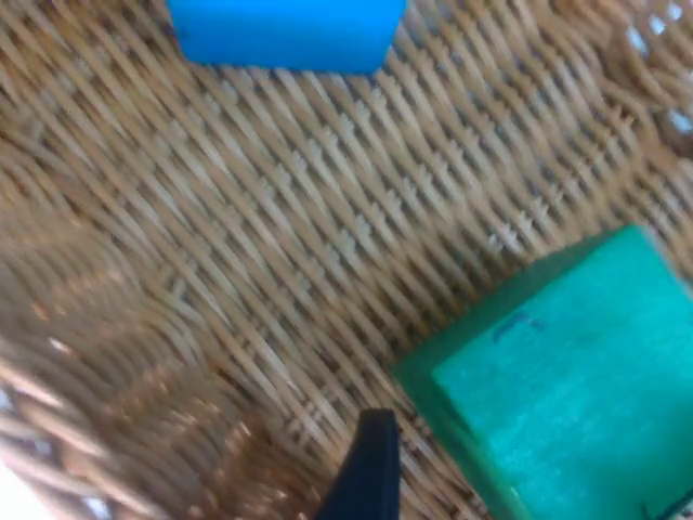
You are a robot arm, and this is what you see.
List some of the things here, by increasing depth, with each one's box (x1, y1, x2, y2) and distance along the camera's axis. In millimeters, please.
- green block: [395, 227, 693, 520], 123 mm
- blue block: [168, 0, 406, 73], 152 mm
- wicker basket: [0, 0, 693, 519], 167 mm

